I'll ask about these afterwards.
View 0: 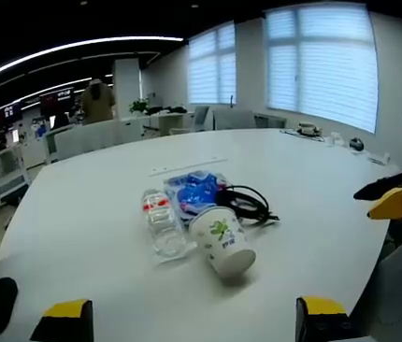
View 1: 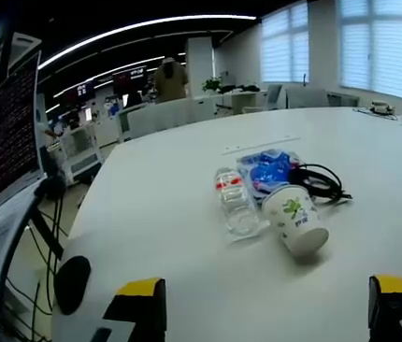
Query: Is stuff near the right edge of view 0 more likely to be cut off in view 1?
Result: yes
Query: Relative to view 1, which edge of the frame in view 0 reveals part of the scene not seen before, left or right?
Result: right
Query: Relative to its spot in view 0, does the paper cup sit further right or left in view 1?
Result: right
